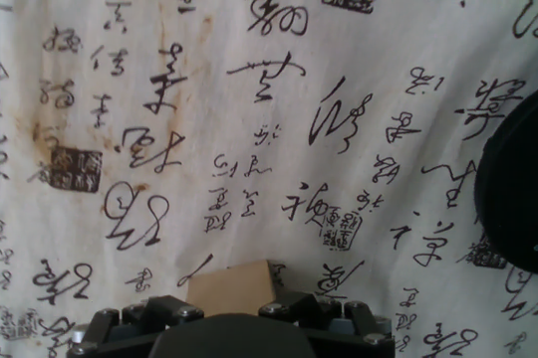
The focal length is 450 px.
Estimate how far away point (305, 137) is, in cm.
27.5
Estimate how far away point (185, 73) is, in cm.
26.0
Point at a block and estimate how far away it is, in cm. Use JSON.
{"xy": [235, 289], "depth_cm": 29.3}
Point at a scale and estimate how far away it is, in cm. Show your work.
Pixel: (517, 199)
Edge pixels: (514, 108), (514, 266)
Apparent span = 266 - 108 = 158 px
True span ~ 10.6 cm
Depth = focal length * true span / apparent span = 450 * 10.6 / 158 = 30.2 cm
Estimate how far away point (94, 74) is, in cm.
25.9
